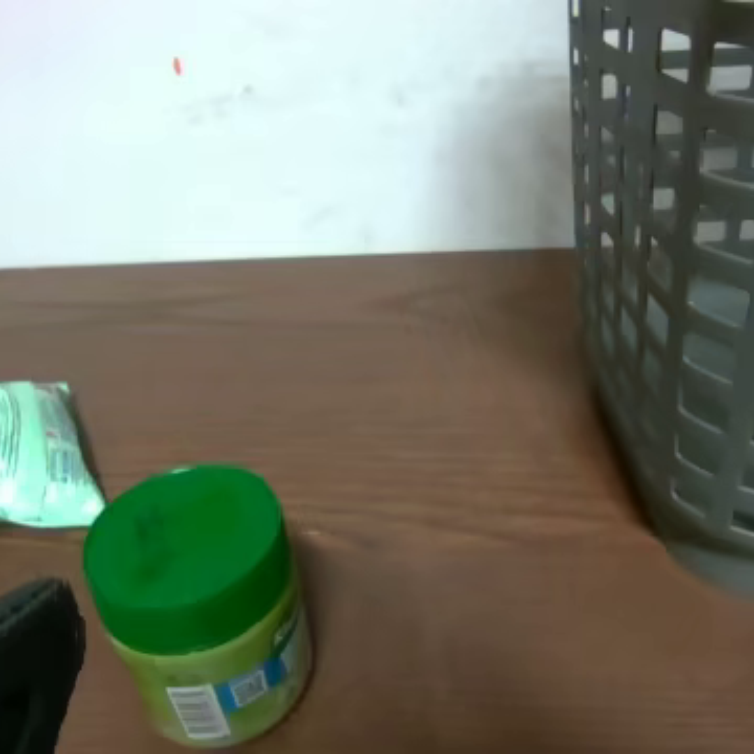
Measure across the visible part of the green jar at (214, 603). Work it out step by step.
Real size ≈ 6.1 cm
Endpoints: (111, 638), (296, 576)
Size in pixels = √((296 - 111)² + (638 - 576)²) = 195 px
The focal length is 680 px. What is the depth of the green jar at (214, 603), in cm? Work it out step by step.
Distance from the camera = focal length × real size / size in pixels = 680 × 6.1 / 195 = 21.3 cm
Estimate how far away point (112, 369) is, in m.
0.484
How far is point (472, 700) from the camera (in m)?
0.262
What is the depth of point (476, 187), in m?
0.601
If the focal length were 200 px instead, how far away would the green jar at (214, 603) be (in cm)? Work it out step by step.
Distance from the camera = focal length × real size / size in pixels = 200 × 6.1 / 195 = 6.3 cm
